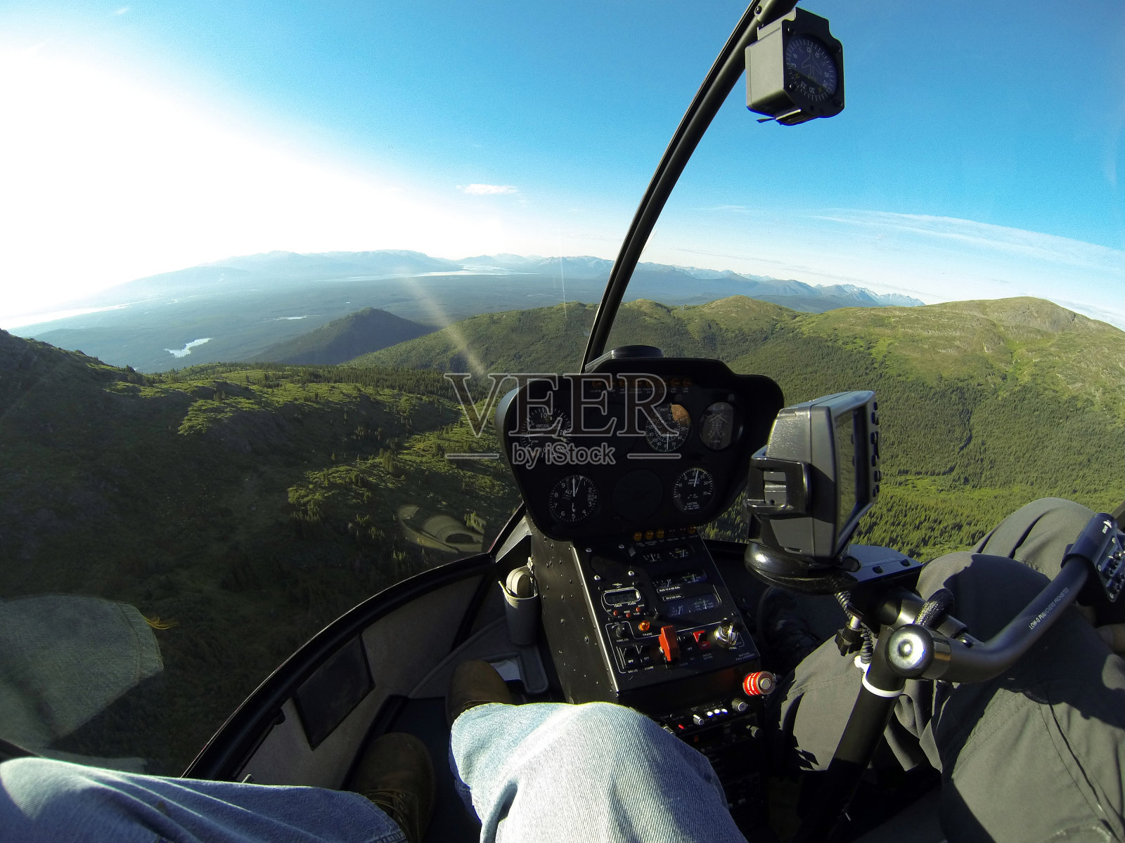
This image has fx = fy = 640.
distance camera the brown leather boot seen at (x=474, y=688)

Depth: 1038 millimetres.

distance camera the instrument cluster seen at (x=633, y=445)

Depth: 1112 millimetres.

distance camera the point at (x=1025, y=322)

Depth: 1043 millimetres.

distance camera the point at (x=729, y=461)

Depth: 1160 millimetres.

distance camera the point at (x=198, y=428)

Depth: 771 millimetres.

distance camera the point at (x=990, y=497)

Depth: 997 millimetres.

